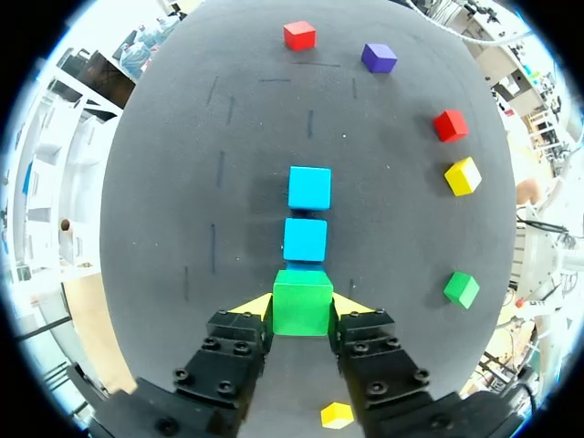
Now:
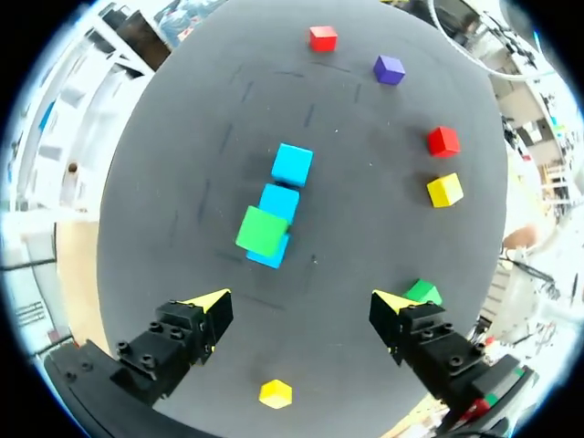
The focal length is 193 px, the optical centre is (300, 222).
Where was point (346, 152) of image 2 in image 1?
[361, 158]
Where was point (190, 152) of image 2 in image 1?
[182, 194]
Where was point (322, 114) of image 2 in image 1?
[324, 119]
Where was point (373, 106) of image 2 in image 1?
[374, 100]
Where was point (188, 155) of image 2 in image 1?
[181, 197]
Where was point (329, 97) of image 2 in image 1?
[326, 98]
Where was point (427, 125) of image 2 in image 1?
[430, 110]
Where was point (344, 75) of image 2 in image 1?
[334, 71]
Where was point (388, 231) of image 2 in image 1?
[419, 233]
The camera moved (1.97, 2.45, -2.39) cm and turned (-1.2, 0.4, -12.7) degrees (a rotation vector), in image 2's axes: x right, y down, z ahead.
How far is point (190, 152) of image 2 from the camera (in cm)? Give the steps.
Match in image 1: (182, 194)
Lens distortion: too large to triangulate
Depth: about 18.9 cm
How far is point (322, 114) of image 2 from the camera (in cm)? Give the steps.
Match in image 1: (324, 119)
Lens distortion: too large to triangulate
Depth: about 19.1 cm
